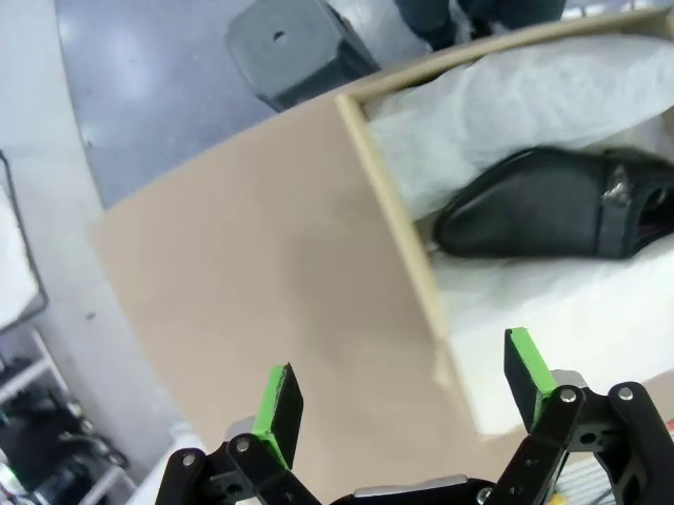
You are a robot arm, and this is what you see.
Q1. Could you figure out which of the surface at x=80, y=489 and the surface at x=496, y=101 is farther away? Answer in a sentence.
A1. The farther one is the surface at x=80, y=489.

Q2. Which is the more faraway one, the surface at x=186, y=62 or the surface at x=549, y=470? Answer in a sentence.
A2. The surface at x=186, y=62 is the farther one.

Q3. What is the distance between the camera and the surface at x=107, y=235, in millimetres? A rough figure will do. Answer in a sentence.
A3. The depth is 464 mm.

Q4. Going by depth from the camera, is the surface at x=229, y=295 the nearer one relative to the surface at x=36, y=348?
A4. Yes

Q5. How far is it from the surface at x=229, y=295 over to the surface at x=107, y=235, in millimetres? A rough figure will do. Tell me briefly.
A5. Best guess: 208 mm.

